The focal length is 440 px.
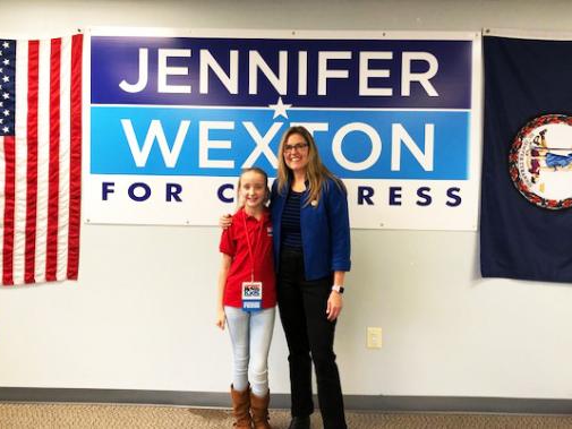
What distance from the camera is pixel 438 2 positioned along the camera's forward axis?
2.57 meters

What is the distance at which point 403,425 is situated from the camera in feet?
8.20

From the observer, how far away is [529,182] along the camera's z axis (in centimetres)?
256

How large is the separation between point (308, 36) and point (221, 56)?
52 centimetres

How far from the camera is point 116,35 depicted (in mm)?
2574

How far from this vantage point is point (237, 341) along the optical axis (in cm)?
215

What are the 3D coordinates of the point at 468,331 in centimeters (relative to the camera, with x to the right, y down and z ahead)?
(109, 70, 263)

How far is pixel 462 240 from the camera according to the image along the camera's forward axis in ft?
8.57

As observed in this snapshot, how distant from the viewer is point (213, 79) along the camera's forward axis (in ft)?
8.45

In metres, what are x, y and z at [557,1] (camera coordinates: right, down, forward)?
(1.58, -1.24, 2.57)

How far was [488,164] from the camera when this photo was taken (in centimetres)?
256

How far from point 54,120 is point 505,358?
305cm

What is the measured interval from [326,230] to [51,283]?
5.80 feet

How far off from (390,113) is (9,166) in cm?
229

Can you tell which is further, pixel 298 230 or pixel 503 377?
pixel 503 377

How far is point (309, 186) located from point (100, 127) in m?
1.39

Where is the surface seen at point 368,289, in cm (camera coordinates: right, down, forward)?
(50, 45, 263)

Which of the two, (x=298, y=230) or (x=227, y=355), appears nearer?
(x=298, y=230)

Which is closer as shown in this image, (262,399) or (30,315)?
(262,399)

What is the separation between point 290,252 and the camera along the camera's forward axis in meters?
2.08

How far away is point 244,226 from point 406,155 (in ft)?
3.59
